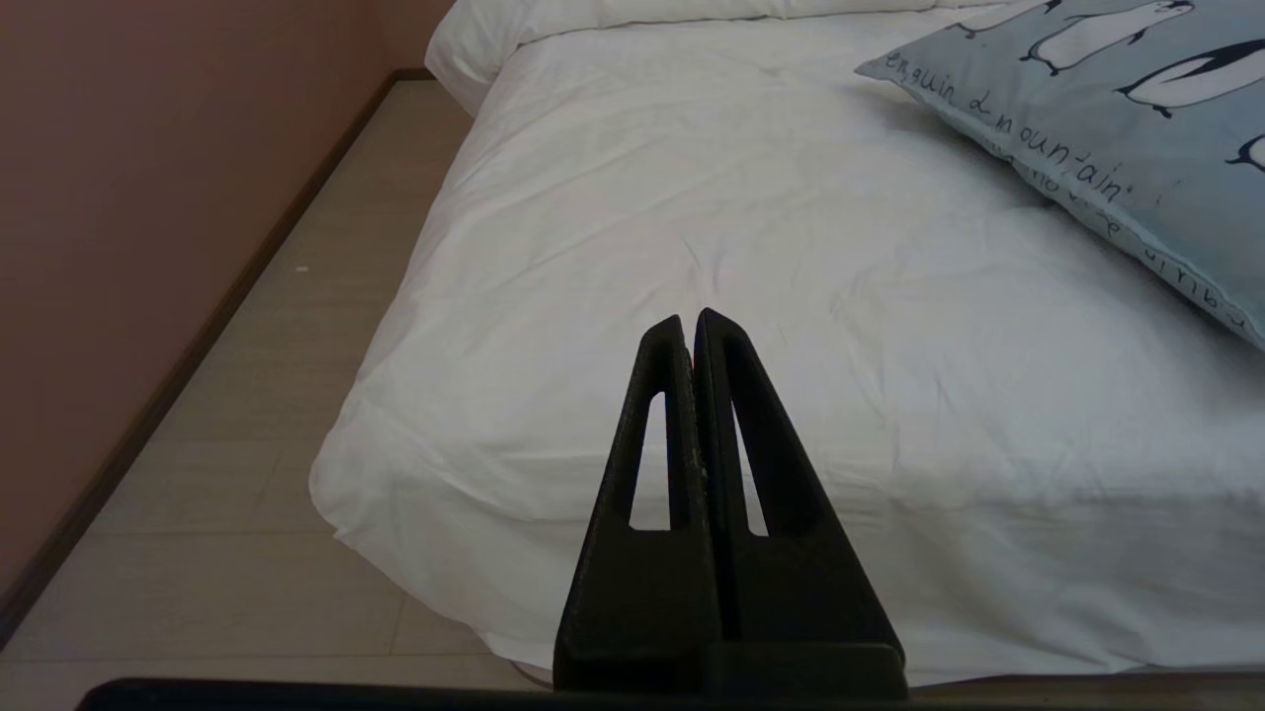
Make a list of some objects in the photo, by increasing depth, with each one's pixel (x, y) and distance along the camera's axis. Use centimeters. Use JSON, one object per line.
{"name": "white blanket", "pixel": [1037, 456], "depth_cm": 43.5}
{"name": "blue penguin pillow", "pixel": [1144, 120], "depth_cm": 51.0}

